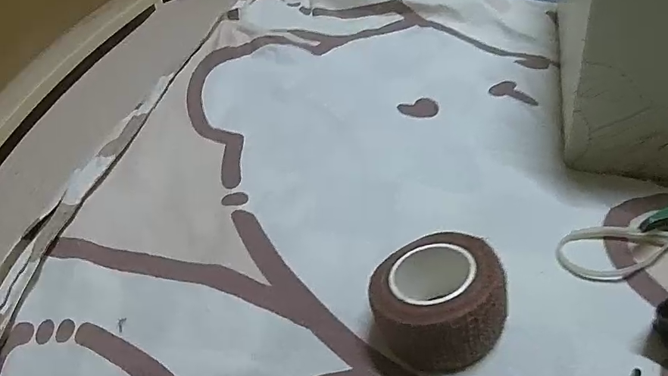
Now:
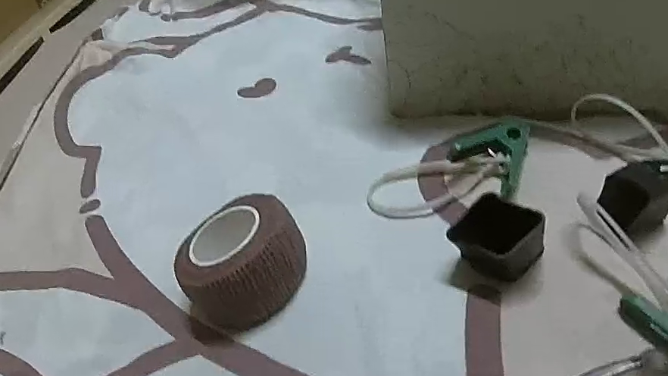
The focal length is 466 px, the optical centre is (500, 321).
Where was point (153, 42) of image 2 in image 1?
[296, 34]
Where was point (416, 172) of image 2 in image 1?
[601, 234]
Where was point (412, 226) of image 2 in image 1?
[604, 290]
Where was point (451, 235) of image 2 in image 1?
[659, 313]
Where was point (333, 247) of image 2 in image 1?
[529, 299]
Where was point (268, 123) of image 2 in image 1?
[434, 147]
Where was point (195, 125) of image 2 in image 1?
[354, 134]
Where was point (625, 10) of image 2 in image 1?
out of view
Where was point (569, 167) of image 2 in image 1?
out of view
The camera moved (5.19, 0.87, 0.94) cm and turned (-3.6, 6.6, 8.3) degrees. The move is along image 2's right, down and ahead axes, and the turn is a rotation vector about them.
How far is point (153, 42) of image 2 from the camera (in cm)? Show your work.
Match in image 1: (296, 34)
Lens distortion: too large to triangulate
Estimated depth ≈ 23.5 cm
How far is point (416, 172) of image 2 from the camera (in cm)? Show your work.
Match in image 1: (601, 234)
Lens distortion: too large to triangulate
Estimated depth ≈ 19.5 cm
